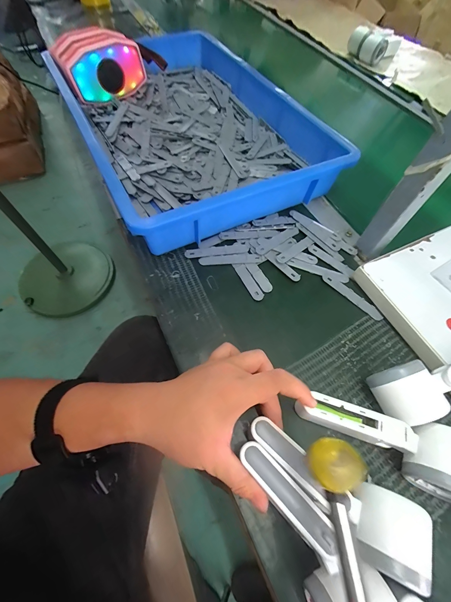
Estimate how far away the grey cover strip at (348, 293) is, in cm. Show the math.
Edges: (325, 273), (381, 320)
True size ≈ 10.4 cm
Size in the image = √((381 − 325)² + (320 − 273)²) = 73 px
Focal length ≈ 260 px
Depth = focal length × true size / size in the image = 260 × 10.4 / 73 = 37.0 cm
